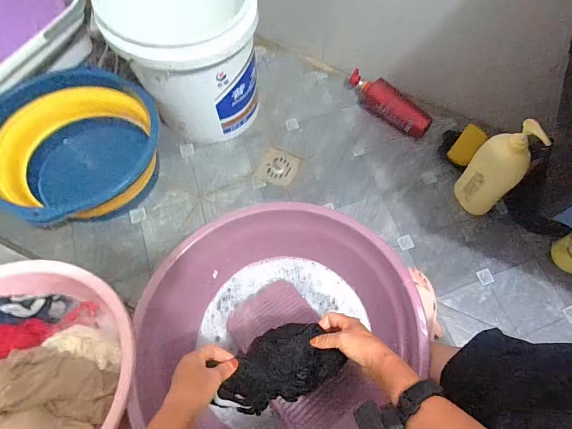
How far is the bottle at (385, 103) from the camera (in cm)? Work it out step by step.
Endpoints: (350, 75), (426, 132)
Real size ≈ 26.8 cm
Size in pixels = sqrt((426 - 350)^2 + (132 - 75)^2) = 95 px
Focal length ≈ 350 px
Depth = focal length * real size / size in pixels = 350 * 26.8 / 95 = 98.7 cm
